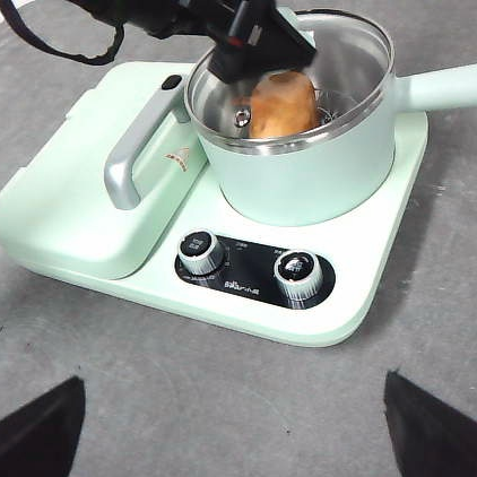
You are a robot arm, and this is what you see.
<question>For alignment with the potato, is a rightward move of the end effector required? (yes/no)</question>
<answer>Yes.</answer>
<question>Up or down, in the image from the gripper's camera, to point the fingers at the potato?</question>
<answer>up</answer>
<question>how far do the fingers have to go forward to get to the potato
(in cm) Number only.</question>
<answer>29.1</answer>
